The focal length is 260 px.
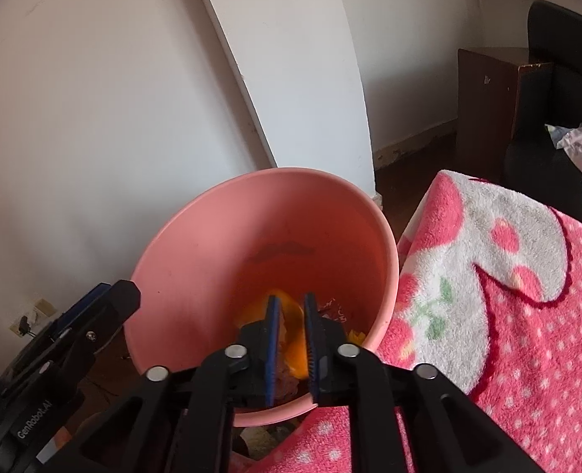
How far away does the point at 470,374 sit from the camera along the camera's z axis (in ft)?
0.371

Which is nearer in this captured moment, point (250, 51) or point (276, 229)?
point (276, 229)

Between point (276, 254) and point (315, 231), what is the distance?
7.2 centimetres

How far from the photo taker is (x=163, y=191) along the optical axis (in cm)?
64.9

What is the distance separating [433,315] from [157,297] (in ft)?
0.779

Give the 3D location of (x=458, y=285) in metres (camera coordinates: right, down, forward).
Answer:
(0.119, 0.035, 0.153)

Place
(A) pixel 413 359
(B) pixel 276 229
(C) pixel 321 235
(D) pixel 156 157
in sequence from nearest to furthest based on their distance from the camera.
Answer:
(A) pixel 413 359
(C) pixel 321 235
(B) pixel 276 229
(D) pixel 156 157

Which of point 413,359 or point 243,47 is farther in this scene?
point 243,47

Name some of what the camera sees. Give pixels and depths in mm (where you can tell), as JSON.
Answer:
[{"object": "bucket", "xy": [206, 245], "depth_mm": 281}, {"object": "blanket", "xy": [539, 336]}]

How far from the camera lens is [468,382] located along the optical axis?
0.362ft

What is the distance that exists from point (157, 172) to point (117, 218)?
7.79 inches

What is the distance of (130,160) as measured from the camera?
0.552 meters

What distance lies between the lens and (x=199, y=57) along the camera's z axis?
461 mm

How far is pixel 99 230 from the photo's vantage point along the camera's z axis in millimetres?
627

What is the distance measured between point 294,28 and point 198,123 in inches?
12.94

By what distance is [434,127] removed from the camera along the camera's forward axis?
1.016m

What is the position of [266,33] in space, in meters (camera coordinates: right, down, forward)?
(-0.048, -0.406, 0.394)

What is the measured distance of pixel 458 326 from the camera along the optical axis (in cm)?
13.5
